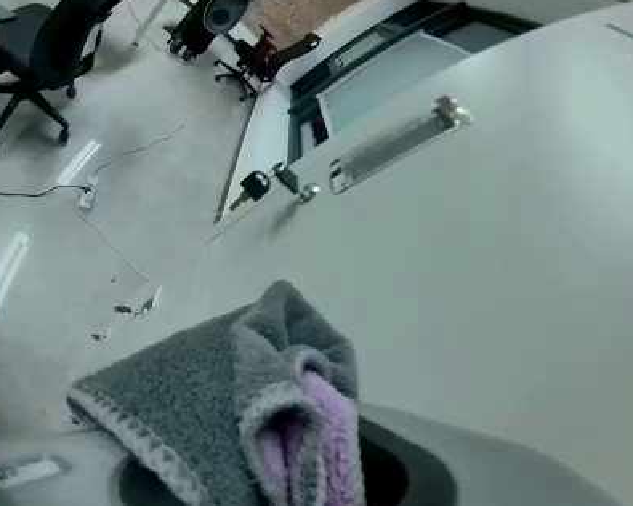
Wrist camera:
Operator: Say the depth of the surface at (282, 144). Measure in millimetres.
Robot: 2134 millimetres, roughly.
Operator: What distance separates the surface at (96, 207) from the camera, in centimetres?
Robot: The depth is 91.1 centimetres.
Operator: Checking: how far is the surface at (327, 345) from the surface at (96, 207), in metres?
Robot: Roughly 1.376 metres in a straight line.
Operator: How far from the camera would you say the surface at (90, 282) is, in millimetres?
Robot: The camera is 787 millimetres from the surface at (90, 282).
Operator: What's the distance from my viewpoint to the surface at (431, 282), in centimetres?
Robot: That's 10.5 centimetres.
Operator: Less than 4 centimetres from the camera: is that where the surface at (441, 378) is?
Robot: No.
